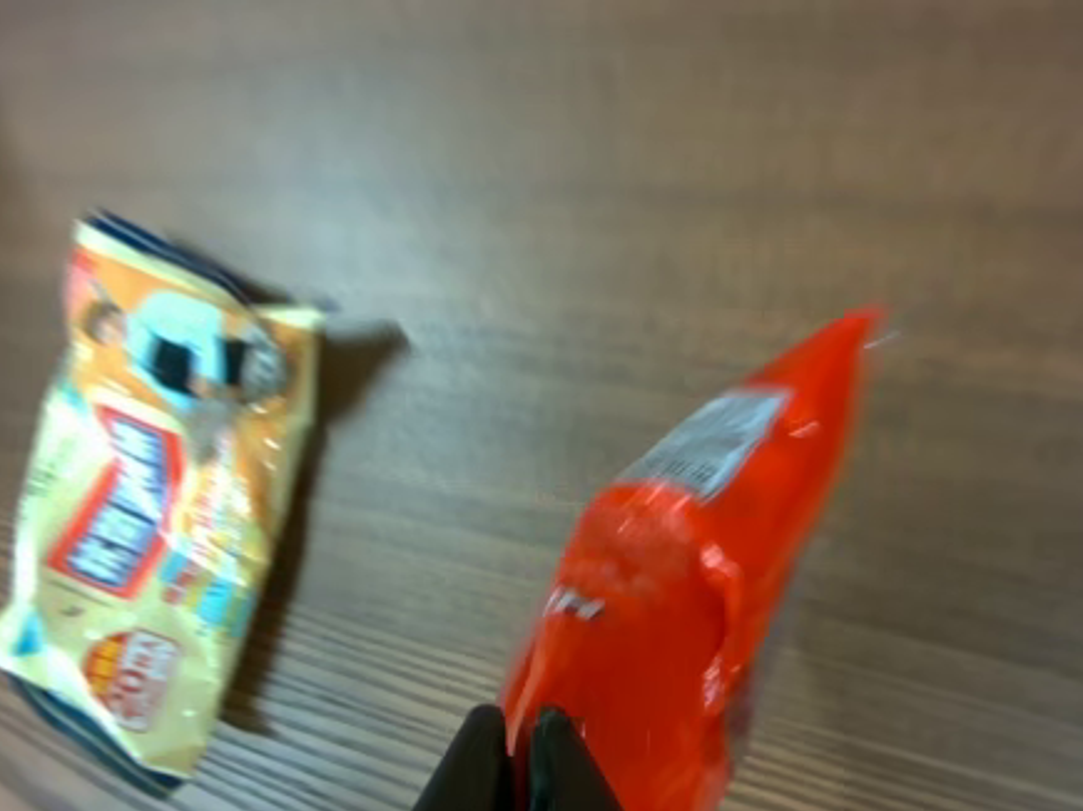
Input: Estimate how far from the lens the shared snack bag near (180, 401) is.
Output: 31.1 centimeters
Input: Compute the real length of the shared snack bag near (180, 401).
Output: 20.2 centimeters
